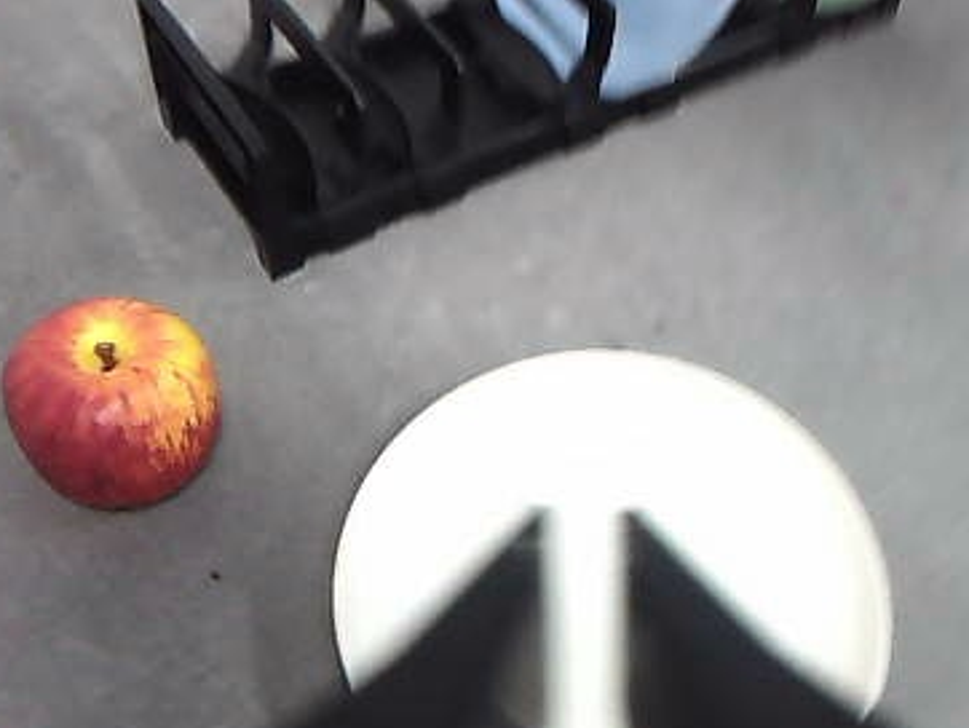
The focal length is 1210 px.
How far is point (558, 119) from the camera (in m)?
0.61
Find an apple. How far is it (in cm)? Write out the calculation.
Position in the image: (111, 389)
Opposite edges: (80, 301), (147, 502)
Span in pixels = √((147 − 80)² + (502 − 301)²) = 212 px
Real span ≈ 7.9 cm
Depth = focal length × real span ÷ span in pixels = 1210 × 7.9 ÷ 212 = 45.1 cm
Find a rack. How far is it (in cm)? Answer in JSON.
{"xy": [346, 135], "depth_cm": 58.4}
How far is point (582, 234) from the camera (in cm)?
58.8
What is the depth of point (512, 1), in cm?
66.4
